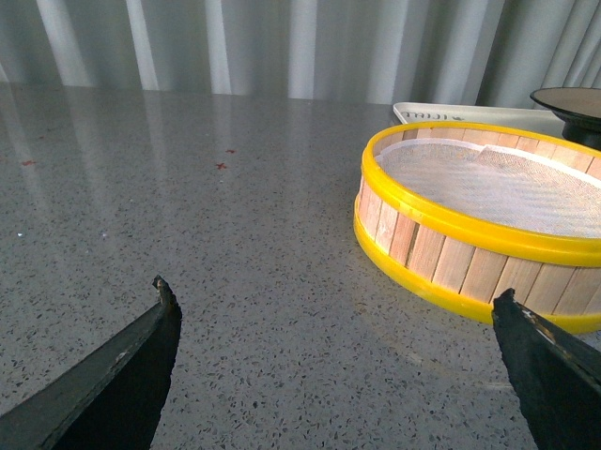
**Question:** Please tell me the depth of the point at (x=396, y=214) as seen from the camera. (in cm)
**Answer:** It's roughly 24.5 centimetres from the lens.

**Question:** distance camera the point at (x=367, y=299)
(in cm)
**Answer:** 24.8 centimetres.

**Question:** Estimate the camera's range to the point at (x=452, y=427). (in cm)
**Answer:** It's about 17.5 centimetres away.

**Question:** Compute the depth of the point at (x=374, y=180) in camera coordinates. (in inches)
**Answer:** Its depth is about 10.4 inches.

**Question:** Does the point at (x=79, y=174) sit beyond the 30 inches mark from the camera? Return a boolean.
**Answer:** false

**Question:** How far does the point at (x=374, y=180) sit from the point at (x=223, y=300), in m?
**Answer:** Just about 0.131 metres.

